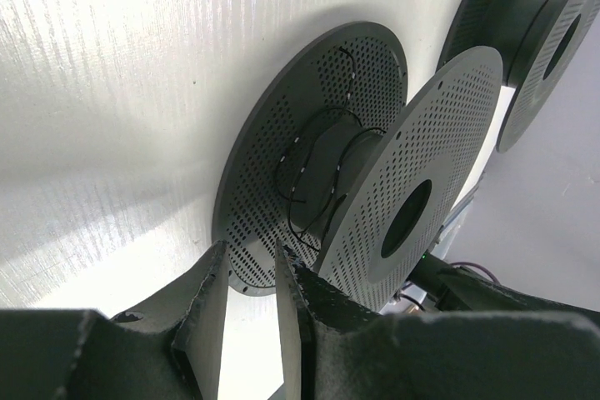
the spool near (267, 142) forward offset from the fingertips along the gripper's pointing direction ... 67 mm
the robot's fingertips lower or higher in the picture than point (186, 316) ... higher
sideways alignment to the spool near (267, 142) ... 8 mm right
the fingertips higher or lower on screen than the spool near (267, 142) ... lower
